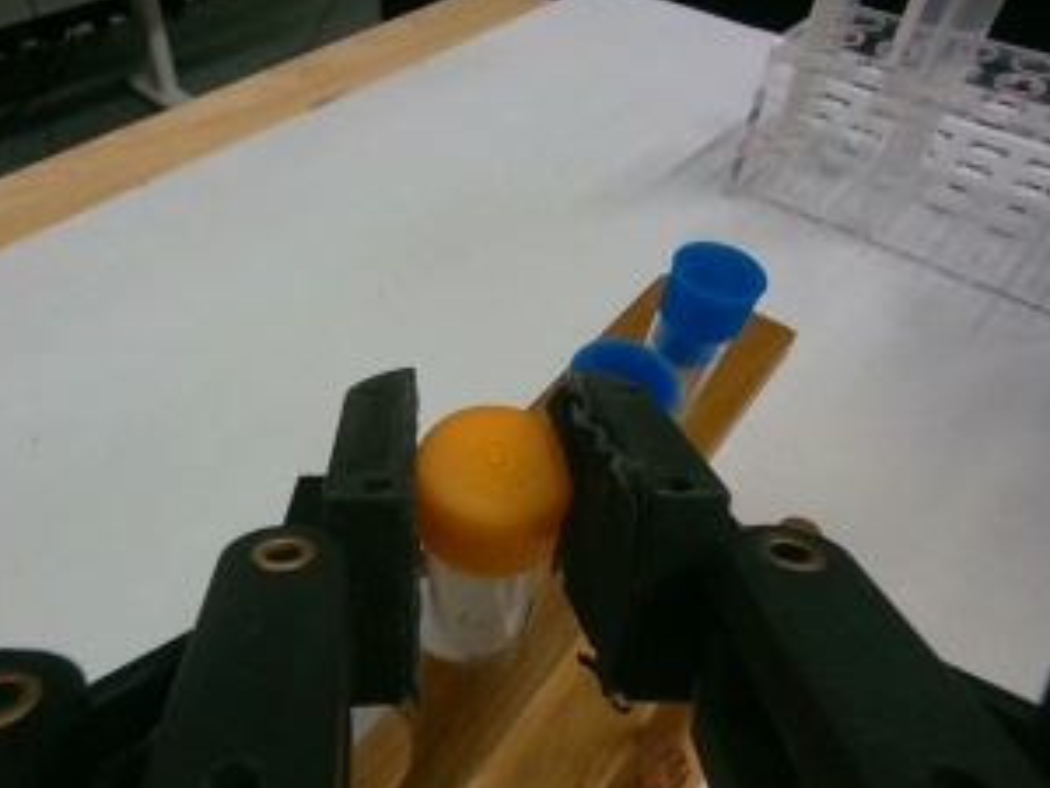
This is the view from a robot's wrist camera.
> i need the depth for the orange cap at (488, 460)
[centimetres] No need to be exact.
~9 cm
